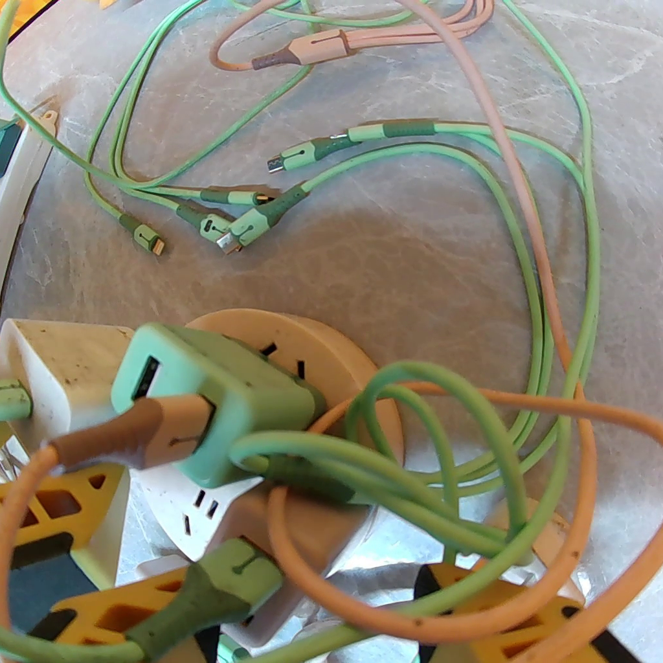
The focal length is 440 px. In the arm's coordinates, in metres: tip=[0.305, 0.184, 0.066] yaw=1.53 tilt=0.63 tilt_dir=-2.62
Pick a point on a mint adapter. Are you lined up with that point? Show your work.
Mint adapter: pixel (213, 401)
Spot straight below the gripper: (314, 569)
Offset right in the image ~ -0.019 m
Offset up in the image ~ 0.039 m
Image right, in the arm's axes = (cos(yaw), sin(yaw)) = (cos(1.53), sin(1.53)) = (0.041, 0.999)
Image up, in the arm's axes = (-sin(yaw), cos(yaw)) = (-0.999, 0.041)
Move = offset right * image right + offset up * image up = -0.019 * (0.041, 0.999) + 0.039 * (-0.999, 0.041) = (-0.040, -0.017) m
Goal = tip + move = (0.305, 0.184) + (-0.040, -0.017) = (0.265, 0.167) m
Distance to move = sqrt((-0.040)**2 + (-0.017)**2) = 0.043 m
Lined up (within 0.02 m)? 0.043 >= 0.02, so no
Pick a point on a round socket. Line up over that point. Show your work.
Round socket: pixel (304, 343)
Spot straight below the gripper: (314, 569)
Offset right in the image ~ -0.017 m
Offset up in the image ~ 0.053 m
Image right, in the arm's axes = (cos(yaw), sin(yaw)) = (cos(1.53), sin(1.53)) = (0.041, 0.999)
Image up, in the arm's axes = (-sin(yaw), cos(yaw)) = (-0.999, 0.041)
Move = offset right * image right + offset up * image up = -0.017 * (0.041, 0.999) + 0.053 * (-0.999, 0.041) = (-0.054, -0.015) m
Goal = tip + move = (0.305, 0.184) + (-0.054, -0.015) = (0.251, 0.169) m
Distance to move = sqrt((-0.054)**2 + (-0.015)**2) = 0.056 m
Lined up before moving (within 0.02 m)? 0.056 >= 0.02, so no
